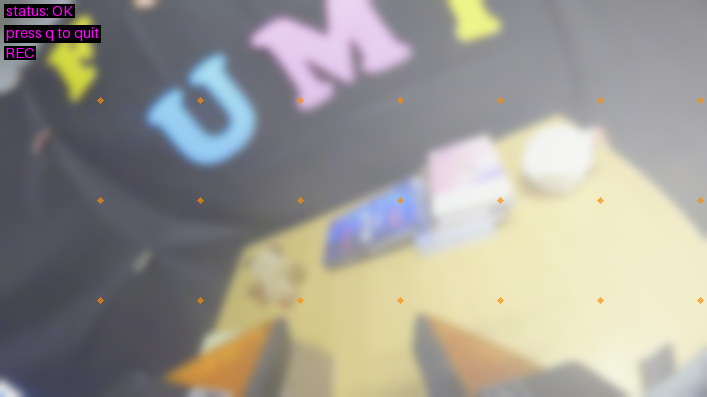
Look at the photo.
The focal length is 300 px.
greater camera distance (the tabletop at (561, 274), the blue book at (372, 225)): blue book
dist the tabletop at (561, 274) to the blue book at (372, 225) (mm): 423
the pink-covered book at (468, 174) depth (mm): 593
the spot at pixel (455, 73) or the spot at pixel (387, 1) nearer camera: spot at pixel (387, 1)
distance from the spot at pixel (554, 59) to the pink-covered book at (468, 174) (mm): 608
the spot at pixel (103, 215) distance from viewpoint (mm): 892
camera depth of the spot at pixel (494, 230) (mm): 528
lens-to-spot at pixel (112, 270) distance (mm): 824
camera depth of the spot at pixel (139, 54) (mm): 668
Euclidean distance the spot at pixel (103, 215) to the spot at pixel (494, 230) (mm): 1344
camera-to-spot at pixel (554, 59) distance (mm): 684
